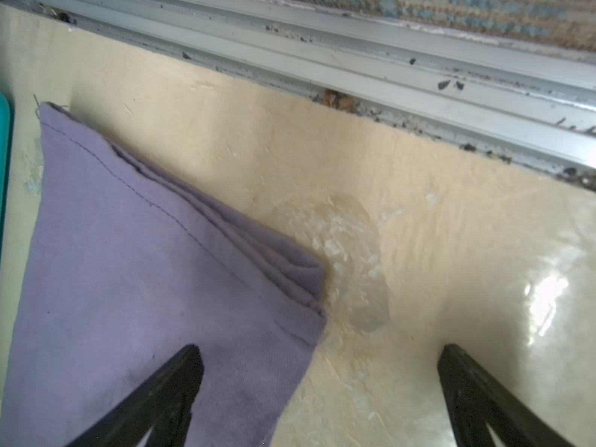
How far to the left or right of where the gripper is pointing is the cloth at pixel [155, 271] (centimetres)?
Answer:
left by 9.5 centimetres
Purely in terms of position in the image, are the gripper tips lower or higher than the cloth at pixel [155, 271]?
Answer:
lower
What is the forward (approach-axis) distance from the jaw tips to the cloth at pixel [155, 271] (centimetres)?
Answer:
5.3 centimetres
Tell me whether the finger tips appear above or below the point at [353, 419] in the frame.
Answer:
above
